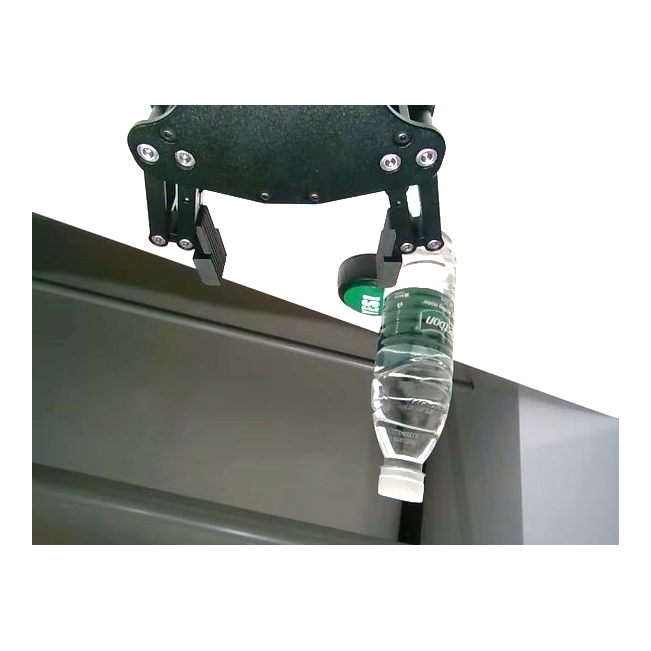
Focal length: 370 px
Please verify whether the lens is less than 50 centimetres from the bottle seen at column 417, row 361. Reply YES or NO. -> YES
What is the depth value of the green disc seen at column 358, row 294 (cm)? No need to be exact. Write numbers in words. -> thirty-nine centimetres
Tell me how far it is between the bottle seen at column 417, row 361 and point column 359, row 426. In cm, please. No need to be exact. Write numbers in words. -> sixty-nine centimetres
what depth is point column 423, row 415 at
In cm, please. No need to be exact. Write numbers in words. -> twenty-six centimetres
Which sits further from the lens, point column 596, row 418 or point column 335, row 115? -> point column 596, row 418
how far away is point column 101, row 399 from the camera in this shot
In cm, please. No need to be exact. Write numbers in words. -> eighty-two centimetres
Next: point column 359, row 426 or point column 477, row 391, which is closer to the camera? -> point column 477, row 391
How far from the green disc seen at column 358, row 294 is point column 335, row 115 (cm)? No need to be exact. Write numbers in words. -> thirty centimetres
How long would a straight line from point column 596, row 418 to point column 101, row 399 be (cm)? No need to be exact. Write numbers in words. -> one hundred one centimetres
